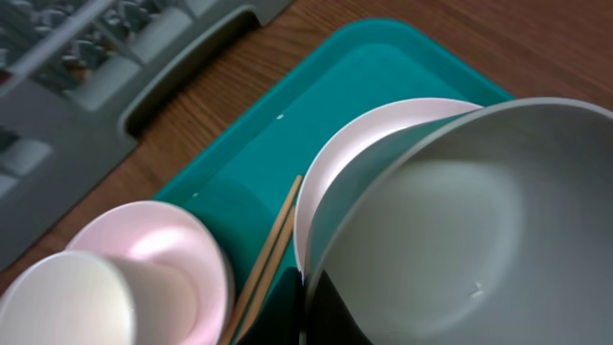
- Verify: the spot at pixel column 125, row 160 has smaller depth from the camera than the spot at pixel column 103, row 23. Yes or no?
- no
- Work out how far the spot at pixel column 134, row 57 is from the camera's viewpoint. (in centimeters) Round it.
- 23 cm
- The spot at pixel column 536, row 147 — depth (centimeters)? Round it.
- 13 cm
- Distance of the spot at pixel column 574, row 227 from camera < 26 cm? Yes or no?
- yes
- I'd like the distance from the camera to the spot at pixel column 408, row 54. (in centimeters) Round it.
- 26 cm
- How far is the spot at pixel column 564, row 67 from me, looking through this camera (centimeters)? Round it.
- 24 cm
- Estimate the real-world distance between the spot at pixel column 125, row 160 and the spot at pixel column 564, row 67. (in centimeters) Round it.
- 37 cm
